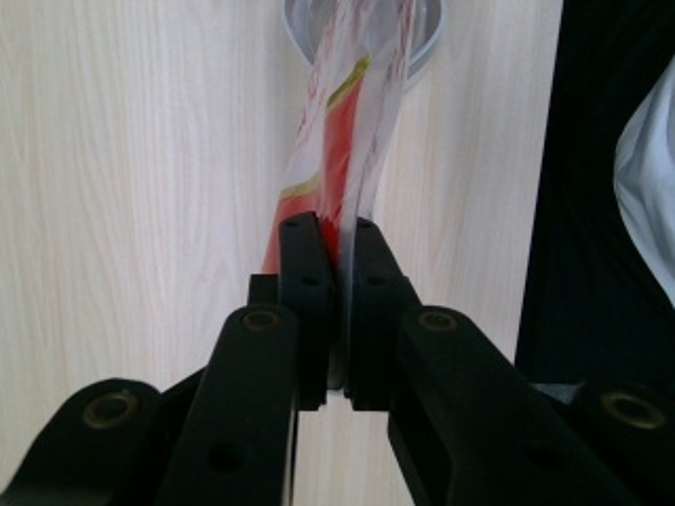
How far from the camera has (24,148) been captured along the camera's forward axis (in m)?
0.38

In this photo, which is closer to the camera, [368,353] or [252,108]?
[368,353]

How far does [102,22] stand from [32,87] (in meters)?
0.09

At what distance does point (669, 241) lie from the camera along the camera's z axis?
35.5 centimetres

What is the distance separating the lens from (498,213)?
34.7 cm

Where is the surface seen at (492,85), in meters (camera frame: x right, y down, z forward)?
(0.107, -0.117, 0.330)

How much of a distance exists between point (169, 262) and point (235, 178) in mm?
95

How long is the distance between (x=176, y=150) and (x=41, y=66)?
0.14 m

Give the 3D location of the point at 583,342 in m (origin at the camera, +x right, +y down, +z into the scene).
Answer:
(0.214, 0.079, 0.421)

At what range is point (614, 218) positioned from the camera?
40.2 cm

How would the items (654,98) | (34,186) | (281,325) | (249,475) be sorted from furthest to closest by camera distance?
(34,186) > (654,98) > (281,325) > (249,475)

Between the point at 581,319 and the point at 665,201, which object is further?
the point at 581,319

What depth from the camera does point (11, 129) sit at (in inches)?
14.90

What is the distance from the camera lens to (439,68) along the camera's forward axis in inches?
13.07

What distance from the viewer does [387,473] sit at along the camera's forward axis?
1.306 feet

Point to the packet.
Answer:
[344, 104]

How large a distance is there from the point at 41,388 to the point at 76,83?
0.30 meters

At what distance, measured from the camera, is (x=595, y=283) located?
1.338 feet
